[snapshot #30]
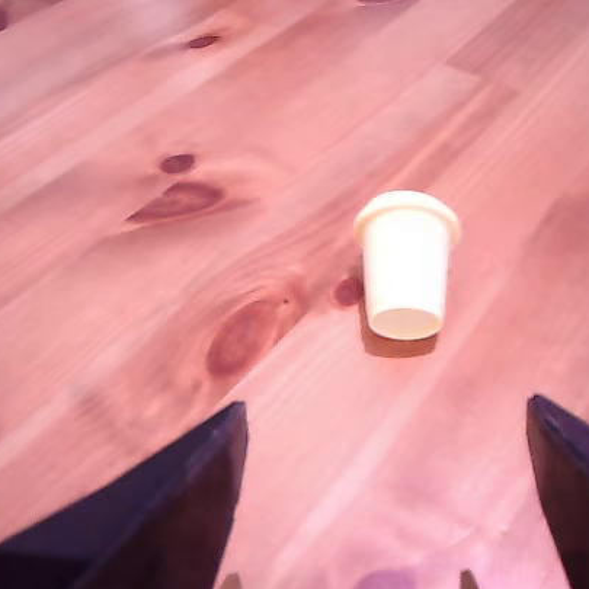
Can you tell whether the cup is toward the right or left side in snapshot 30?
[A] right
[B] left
A

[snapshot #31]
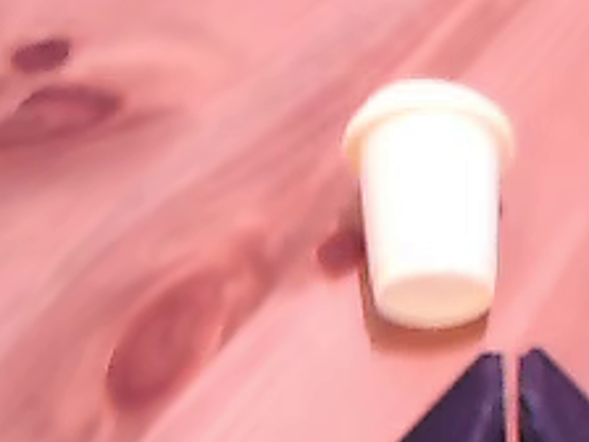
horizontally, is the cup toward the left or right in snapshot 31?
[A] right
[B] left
A

